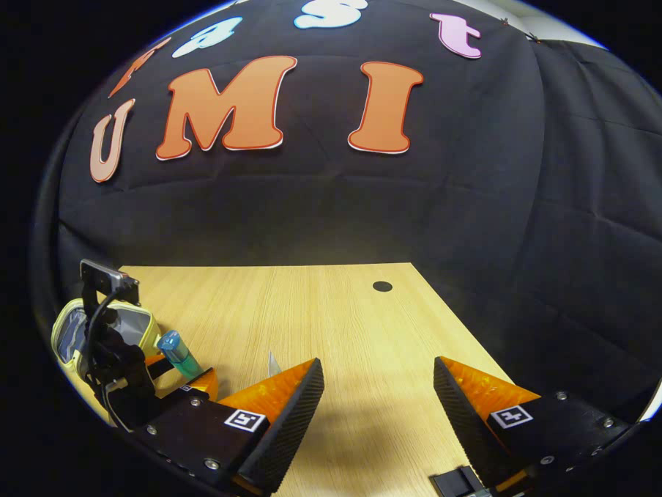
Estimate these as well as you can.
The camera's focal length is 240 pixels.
Seen from the camera, which is farther off, the spot at 314,197 or the spot at 297,334? Answer in a sentence.
Answer: It would be the spot at 314,197.
Give me the depth of the spot at 273,93. Tell me briefly.
Answer: 0.442 meters or so.
Estimate the camera's range to the spot at 455,352. Tell me briefly.
Answer: Approximately 0.363 meters.
Estimate the distance between the camera and the spot at 217,110. Tell me briefly.
Answer: About 0.439 meters from the camera.
what depth is the spot at 425,337 at
Tell me briefly.
Answer: Close to 0.417 meters.
